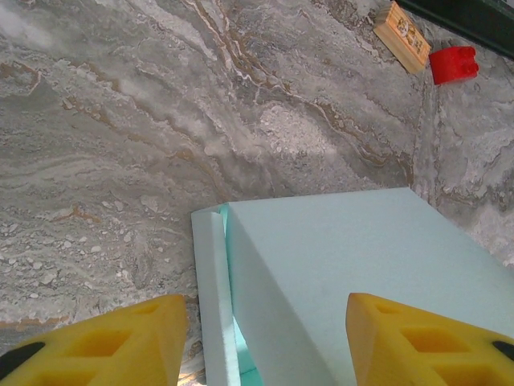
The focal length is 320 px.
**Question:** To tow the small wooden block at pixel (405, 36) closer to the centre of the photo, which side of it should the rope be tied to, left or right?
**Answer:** left

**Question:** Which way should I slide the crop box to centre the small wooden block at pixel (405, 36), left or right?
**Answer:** right

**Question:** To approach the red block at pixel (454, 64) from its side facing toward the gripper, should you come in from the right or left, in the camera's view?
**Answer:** left

